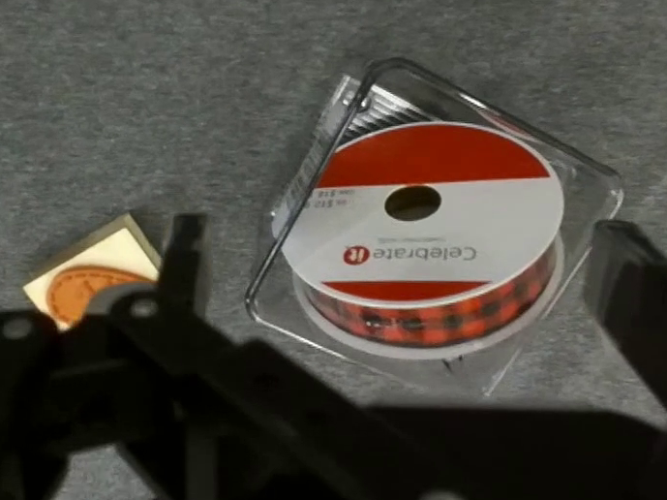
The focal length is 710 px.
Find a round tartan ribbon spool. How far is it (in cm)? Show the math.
Location: (423, 253)
Edge pixels: (290, 231), (556, 239)
Span in the image = √((556 - 290)² + (239 - 231)²) = 266 px
True span ≈ 8.5 cm
Distance from the camera = focal length · true span / span in the image = 710 · 8.5 / 266 = 22.7 cm
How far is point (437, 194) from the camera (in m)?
0.234
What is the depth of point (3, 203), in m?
0.300
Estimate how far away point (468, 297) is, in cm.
21.7
